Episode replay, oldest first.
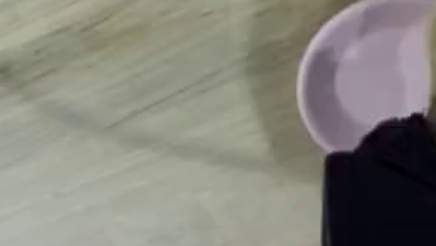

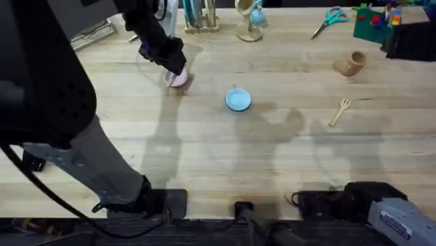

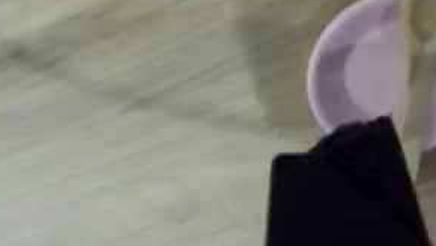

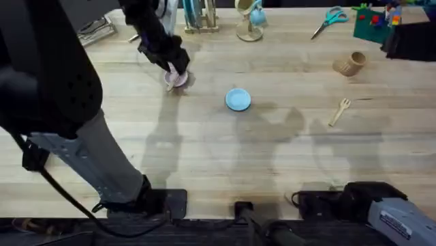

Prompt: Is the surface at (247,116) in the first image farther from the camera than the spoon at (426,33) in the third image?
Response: yes

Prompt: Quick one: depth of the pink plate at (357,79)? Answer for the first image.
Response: ~22.4 cm

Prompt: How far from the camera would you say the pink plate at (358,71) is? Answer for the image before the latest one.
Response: ~22.7 cm

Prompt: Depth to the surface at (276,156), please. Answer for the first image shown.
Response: ~25.0 cm

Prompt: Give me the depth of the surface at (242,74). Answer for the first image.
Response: ~23.2 cm

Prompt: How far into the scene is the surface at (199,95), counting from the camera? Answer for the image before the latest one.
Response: ~24.3 cm

